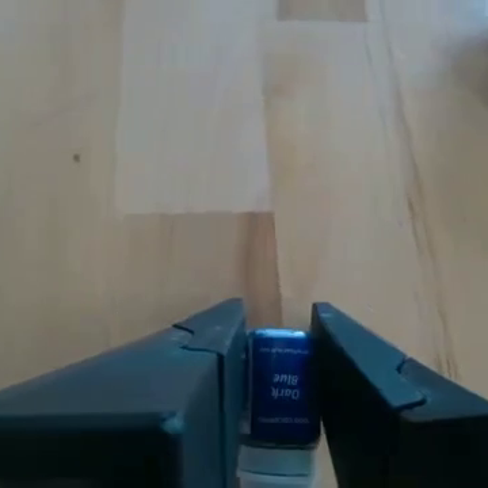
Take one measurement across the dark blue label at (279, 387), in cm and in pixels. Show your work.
Real span: about 1.3 cm
Endpoints: (251, 387), (313, 387)
Apparent span = 313 - 251 = 62 px
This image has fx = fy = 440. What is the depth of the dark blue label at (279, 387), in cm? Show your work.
Depth = focal length * real span / apparent span = 440 * 1.3 / 62 = 9.2 cm
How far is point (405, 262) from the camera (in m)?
0.116
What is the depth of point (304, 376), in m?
0.090
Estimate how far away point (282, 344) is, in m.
0.091
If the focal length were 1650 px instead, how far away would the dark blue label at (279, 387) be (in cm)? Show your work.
Depth = focal length * real span / apparent span = 1650 * 1.3 / 62 = 34.6 cm
